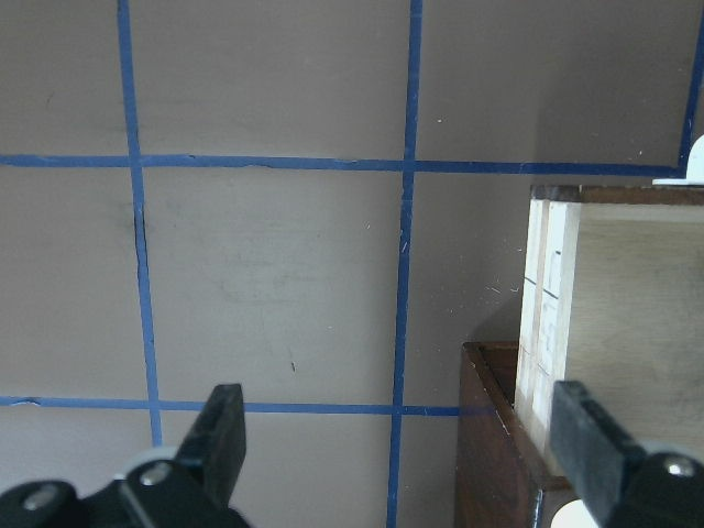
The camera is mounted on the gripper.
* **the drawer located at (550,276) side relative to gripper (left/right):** Right.
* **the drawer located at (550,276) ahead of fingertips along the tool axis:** 15.9cm.
